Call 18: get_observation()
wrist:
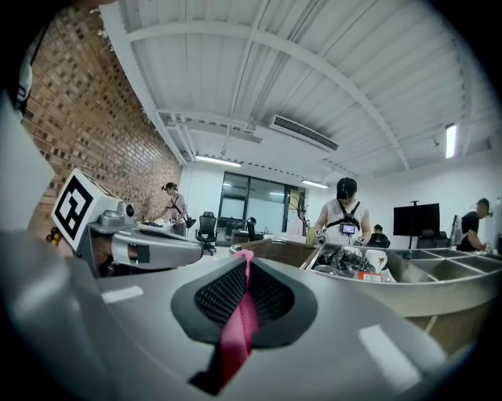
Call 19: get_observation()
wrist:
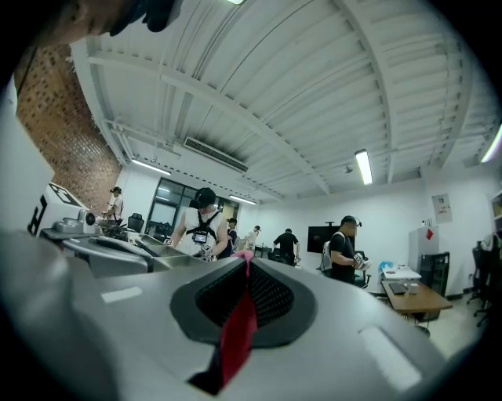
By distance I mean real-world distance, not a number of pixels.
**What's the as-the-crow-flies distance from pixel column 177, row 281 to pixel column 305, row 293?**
72 mm

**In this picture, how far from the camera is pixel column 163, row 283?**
47 mm

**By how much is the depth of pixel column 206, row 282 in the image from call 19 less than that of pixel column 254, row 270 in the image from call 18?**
35 mm

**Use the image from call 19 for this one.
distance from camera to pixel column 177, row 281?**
53 mm

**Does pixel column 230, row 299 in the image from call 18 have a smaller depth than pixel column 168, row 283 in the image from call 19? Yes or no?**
no

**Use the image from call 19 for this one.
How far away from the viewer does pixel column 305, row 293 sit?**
50 mm

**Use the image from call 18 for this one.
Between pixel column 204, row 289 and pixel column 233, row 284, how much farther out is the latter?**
25 mm

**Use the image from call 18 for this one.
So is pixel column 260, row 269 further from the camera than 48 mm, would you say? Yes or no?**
yes

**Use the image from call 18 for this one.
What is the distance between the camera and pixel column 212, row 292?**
61 mm

